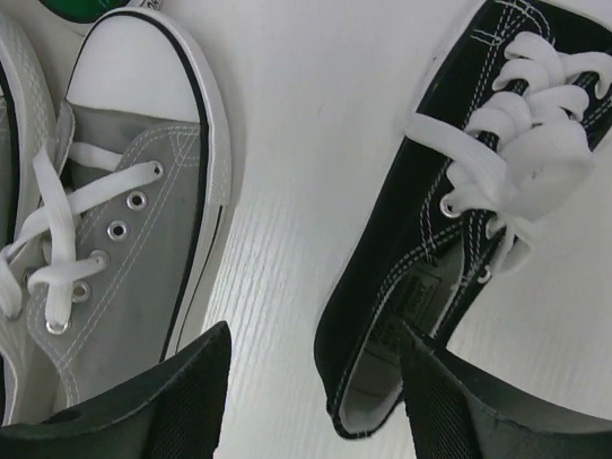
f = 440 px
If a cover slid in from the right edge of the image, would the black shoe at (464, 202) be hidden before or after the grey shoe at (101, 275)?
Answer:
Before.
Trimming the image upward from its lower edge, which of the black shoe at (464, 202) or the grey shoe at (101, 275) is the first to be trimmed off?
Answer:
The grey shoe.
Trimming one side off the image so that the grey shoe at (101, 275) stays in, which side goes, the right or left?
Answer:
Right.
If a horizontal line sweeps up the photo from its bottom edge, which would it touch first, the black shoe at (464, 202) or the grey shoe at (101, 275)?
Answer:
The grey shoe.
